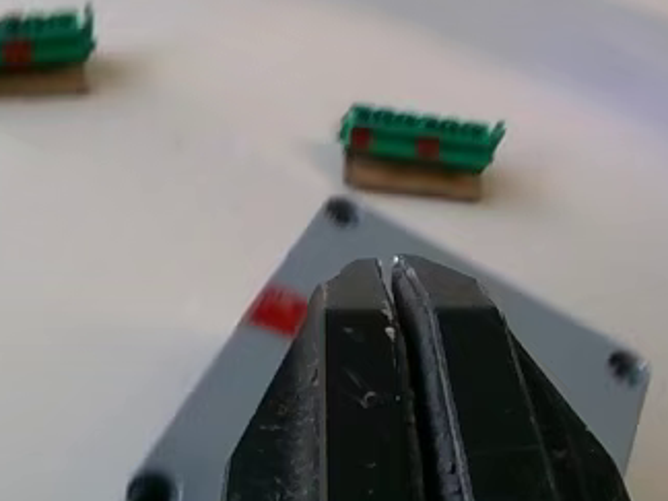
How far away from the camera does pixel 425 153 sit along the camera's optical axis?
9.54 inches

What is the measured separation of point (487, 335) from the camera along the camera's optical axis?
0.241 feet

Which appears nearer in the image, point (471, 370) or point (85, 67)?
point (471, 370)

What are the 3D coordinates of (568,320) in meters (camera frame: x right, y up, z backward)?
(0.048, -0.014, -0.168)

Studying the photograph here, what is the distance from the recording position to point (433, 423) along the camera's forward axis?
0.221 ft

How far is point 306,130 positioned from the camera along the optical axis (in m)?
0.25

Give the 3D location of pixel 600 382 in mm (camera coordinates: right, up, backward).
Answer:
(52, -26, -160)

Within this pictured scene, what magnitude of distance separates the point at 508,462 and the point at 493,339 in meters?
0.01

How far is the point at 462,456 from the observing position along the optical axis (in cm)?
6.2

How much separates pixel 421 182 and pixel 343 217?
0.263 ft

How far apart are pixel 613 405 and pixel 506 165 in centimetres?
12.0

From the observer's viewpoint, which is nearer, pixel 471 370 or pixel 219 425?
pixel 471 370

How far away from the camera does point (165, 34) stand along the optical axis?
0.26 m

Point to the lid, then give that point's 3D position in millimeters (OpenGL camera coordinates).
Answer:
(215, 423), at (-19, -28, -132)

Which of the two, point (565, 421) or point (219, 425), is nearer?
point (565, 421)

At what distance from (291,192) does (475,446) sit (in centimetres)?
17.7

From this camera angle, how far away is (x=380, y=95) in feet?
0.88

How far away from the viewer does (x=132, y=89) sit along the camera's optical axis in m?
0.24
